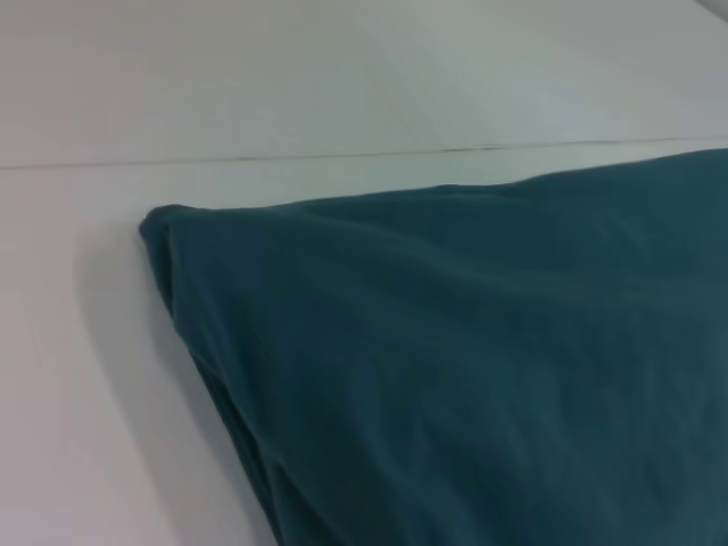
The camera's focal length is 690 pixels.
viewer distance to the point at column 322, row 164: 383 mm
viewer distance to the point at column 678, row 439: 301 mm
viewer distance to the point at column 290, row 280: 294 mm
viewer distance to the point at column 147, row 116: 367 mm
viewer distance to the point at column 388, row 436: 251 mm
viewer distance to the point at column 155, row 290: 283 mm
